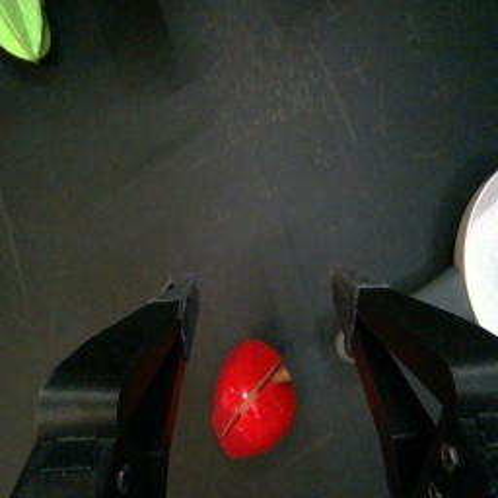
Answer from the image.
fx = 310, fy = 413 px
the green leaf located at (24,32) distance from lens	24.0cm
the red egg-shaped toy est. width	4.7cm
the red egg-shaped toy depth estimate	17.9cm
